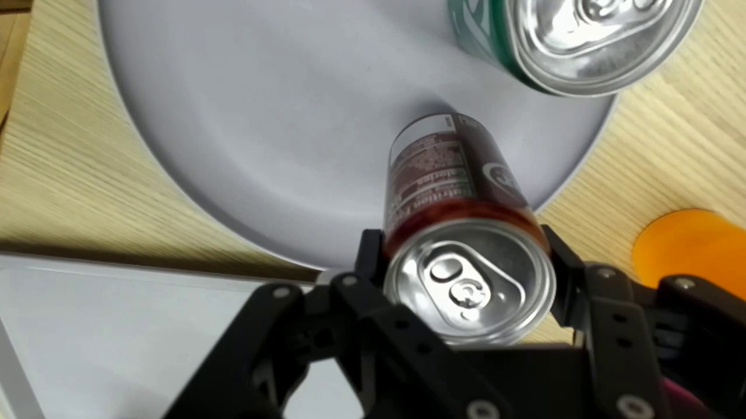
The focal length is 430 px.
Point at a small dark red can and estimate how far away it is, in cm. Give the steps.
Location: (463, 226)
Opposite edges: (384, 229), (541, 229)
Size in pixels = 541 - 384 = 157 px
Physical size ≈ 5.1 cm
Distance from the camera = focal length * physical size / size in pixels = 430 * 5.1 / 157 = 14.0 cm
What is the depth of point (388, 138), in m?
0.244
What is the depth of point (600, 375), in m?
0.078
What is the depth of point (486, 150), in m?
0.169
